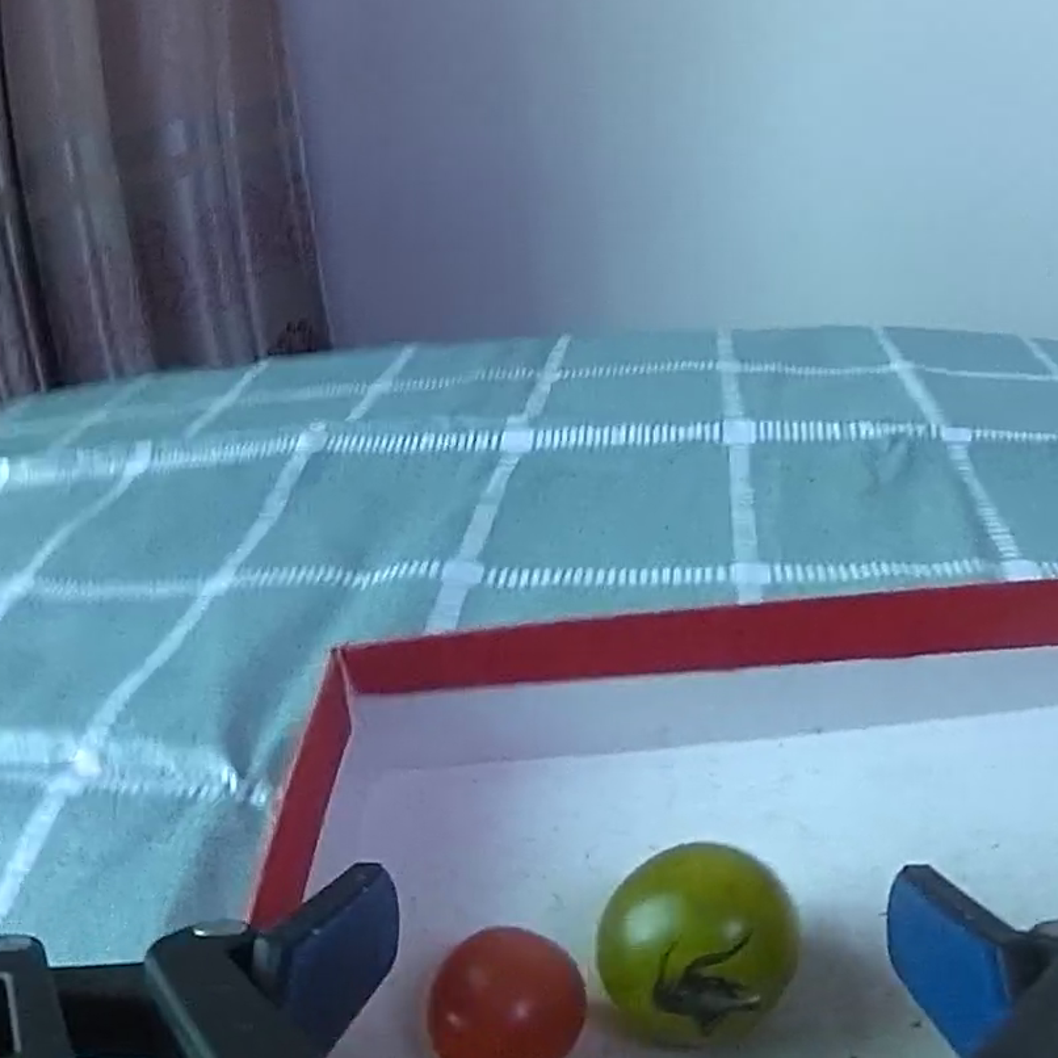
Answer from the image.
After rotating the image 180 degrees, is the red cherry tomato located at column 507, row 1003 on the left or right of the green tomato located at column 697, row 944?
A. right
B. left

A

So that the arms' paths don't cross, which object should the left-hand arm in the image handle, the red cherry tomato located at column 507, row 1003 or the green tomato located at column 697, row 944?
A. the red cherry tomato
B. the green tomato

A

